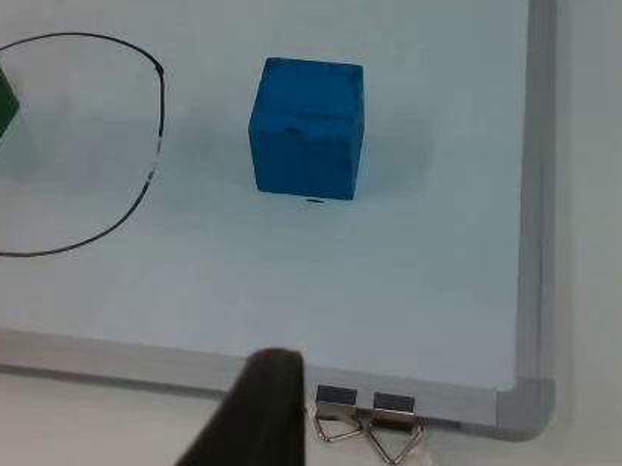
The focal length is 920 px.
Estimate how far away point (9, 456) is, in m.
0.391
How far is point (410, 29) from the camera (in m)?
0.543
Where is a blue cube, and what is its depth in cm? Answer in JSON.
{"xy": [306, 130], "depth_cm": 43.0}
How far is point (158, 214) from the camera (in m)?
0.464
